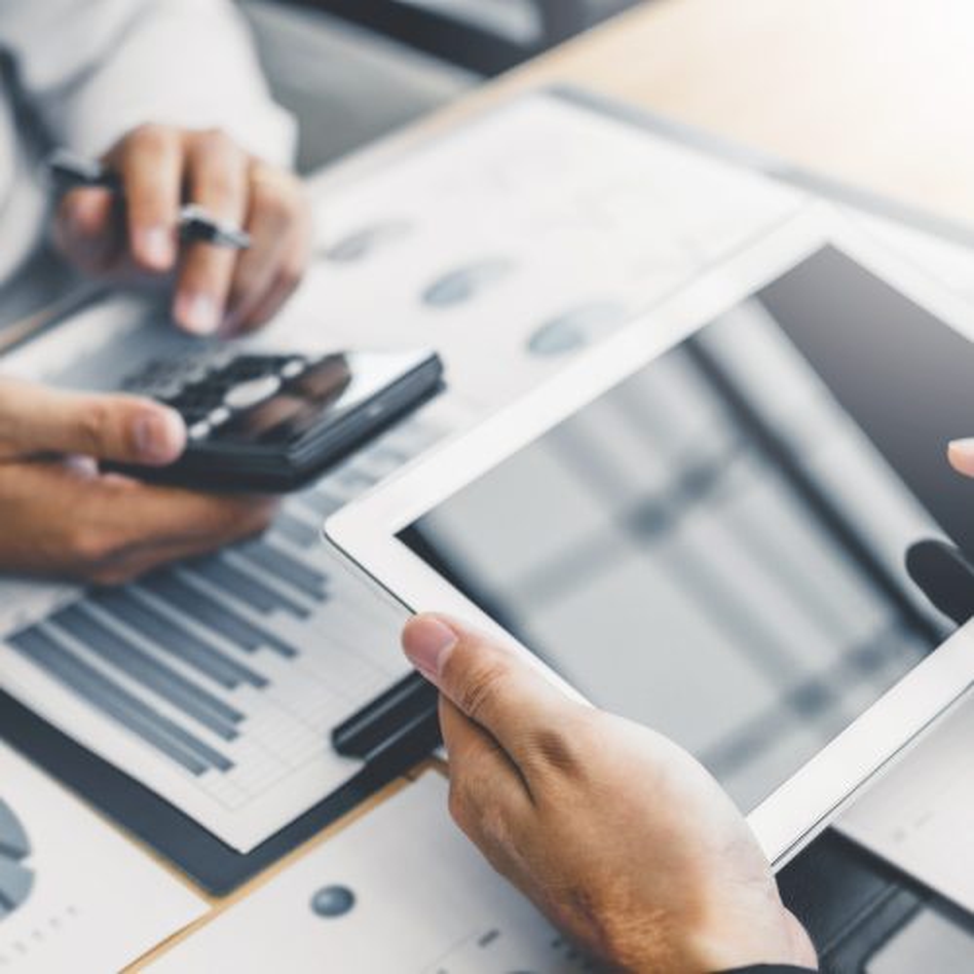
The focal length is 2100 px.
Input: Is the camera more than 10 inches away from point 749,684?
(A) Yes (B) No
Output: (A)
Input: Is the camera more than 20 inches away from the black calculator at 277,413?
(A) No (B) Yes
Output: (B)
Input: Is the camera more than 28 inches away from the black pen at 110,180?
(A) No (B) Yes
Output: (B)
